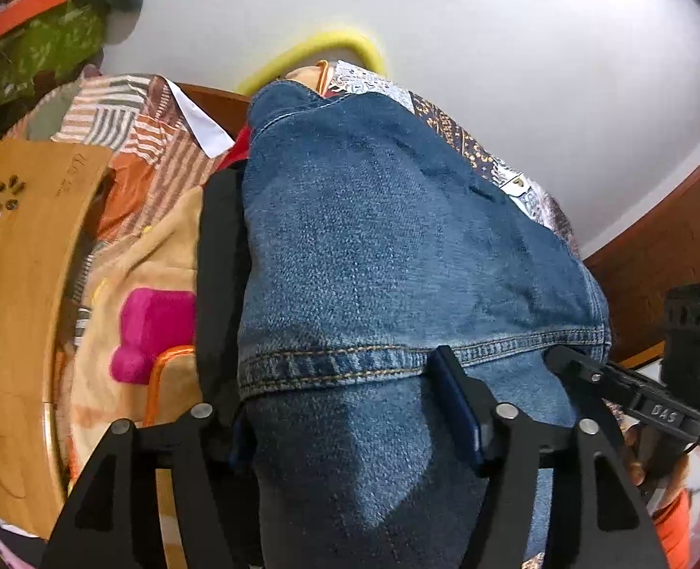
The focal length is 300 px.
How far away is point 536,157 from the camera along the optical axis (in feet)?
3.82

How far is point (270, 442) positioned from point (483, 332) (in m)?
0.10

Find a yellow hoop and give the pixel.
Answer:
(338, 44)

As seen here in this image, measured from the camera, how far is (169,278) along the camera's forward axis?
0.24 m

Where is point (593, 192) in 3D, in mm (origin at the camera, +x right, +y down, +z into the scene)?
(1470, -543, 1289)

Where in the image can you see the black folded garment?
(219, 265)

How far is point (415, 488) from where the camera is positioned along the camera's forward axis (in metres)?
0.07

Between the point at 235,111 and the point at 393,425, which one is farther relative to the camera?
the point at 235,111

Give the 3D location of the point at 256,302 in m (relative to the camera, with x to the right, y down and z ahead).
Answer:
(-0.029, 0.006, 0.091)

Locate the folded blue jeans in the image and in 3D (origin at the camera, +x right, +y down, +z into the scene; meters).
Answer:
(401, 255), at (0.019, -0.010, 0.107)

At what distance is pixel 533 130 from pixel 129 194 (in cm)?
147.3

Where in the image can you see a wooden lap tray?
(13, 304)

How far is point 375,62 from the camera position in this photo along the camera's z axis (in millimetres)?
843

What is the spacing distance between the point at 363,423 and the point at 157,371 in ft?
0.64

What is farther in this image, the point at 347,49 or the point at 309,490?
the point at 347,49

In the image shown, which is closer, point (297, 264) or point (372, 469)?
point (372, 469)

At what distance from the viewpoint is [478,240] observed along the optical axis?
144mm

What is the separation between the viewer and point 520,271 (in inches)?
6.05

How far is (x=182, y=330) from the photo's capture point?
22.0cm

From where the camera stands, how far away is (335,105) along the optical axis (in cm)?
13.9

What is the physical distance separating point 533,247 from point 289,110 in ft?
0.56
